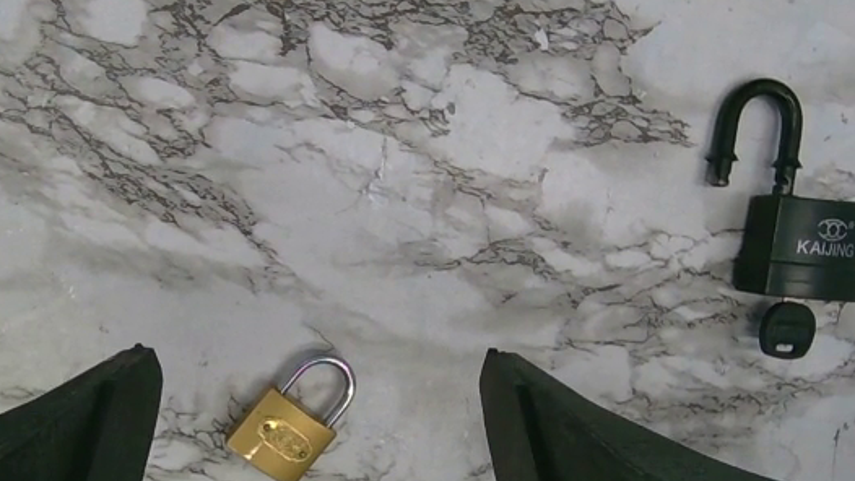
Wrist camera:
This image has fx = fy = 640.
Operator: Before the grasp: does the small brass padlock near (280, 439) fit within a 2 inches grip aperture? True or false?
Robot: true
Operator: What is the true length of the small brass padlock near (280, 439), not its size in pixels? [inches] Roughly is fine. Digits only.
Robot: 2
Operator: Camera distance of the small brass padlock near (280, 439)? [inches] Roughly is fine. Digits only.
Robot: 10
